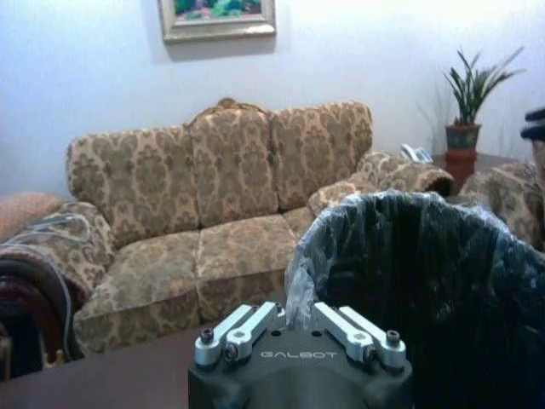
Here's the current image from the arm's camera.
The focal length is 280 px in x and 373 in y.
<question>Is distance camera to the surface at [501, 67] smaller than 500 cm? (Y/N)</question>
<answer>Y</answer>
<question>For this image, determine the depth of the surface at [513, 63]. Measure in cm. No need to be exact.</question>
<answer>259 cm</answer>
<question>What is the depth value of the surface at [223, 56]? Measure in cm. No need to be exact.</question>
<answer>201 cm</answer>
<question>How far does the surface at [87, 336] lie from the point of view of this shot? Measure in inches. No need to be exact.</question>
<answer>47 in</answer>
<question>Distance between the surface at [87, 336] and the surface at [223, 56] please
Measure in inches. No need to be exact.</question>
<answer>61 in</answer>
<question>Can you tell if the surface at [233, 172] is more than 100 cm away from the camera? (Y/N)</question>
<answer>Y</answer>
